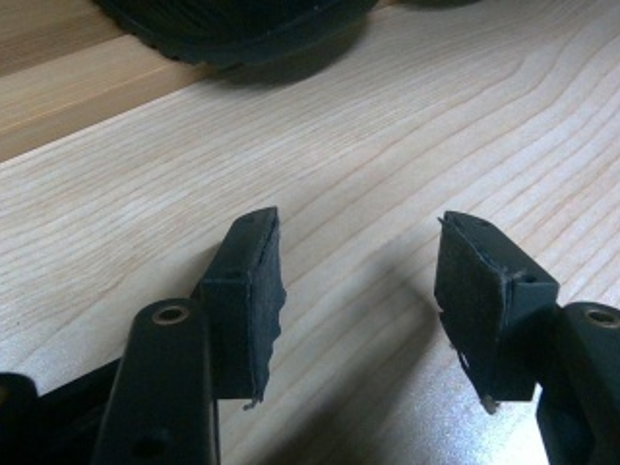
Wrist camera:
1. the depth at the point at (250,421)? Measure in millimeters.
95 millimeters
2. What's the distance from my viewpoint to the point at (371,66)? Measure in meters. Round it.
0.15 meters
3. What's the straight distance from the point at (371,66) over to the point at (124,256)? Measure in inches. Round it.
4 inches
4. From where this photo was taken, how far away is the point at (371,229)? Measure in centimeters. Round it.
12 centimeters
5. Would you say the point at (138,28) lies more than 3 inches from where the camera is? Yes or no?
Yes
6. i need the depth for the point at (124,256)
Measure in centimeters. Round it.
11 centimeters
